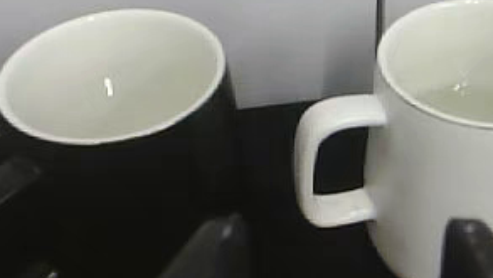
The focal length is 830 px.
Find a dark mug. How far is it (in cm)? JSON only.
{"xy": [115, 101], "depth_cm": 33.8}
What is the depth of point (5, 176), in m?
0.268
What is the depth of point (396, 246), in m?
0.301
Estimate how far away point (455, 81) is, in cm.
34.3
